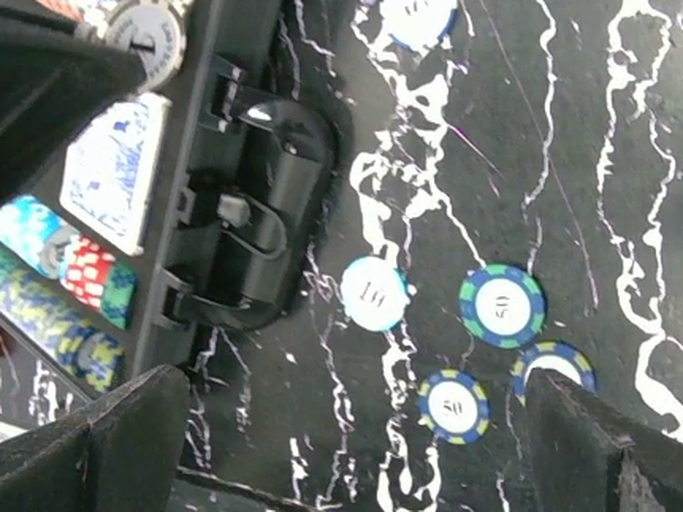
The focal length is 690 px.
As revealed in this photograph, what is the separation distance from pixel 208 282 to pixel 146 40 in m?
0.152

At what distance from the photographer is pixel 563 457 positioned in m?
0.110

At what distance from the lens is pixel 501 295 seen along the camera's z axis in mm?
321

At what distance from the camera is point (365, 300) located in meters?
0.373

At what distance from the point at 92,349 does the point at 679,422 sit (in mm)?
335

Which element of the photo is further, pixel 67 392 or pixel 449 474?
pixel 67 392

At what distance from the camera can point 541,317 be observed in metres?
0.311

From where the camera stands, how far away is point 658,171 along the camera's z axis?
0.914 ft

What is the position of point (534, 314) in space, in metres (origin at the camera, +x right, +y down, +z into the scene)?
(0.090, 0.027, 0.313)

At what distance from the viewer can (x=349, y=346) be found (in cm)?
38.6

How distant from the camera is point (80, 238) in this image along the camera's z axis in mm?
424

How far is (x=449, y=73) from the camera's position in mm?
328

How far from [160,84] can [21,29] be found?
0.131 meters

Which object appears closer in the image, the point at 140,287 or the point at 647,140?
the point at 647,140

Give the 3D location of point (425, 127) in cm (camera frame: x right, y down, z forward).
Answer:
(4.2, -6.2, 33.9)

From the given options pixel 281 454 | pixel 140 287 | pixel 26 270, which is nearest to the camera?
pixel 140 287

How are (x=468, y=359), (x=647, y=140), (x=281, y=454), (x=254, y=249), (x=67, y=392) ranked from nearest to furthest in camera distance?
(x=647, y=140) < (x=468, y=359) < (x=254, y=249) < (x=281, y=454) < (x=67, y=392)

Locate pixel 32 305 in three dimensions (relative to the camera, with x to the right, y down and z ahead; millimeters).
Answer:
(-196, 32, 450)

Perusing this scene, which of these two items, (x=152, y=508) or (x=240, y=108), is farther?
(x=240, y=108)

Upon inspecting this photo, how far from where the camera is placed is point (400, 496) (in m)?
0.380

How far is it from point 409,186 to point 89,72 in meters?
0.158

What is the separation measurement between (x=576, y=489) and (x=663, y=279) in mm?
208

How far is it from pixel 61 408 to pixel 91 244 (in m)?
0.217
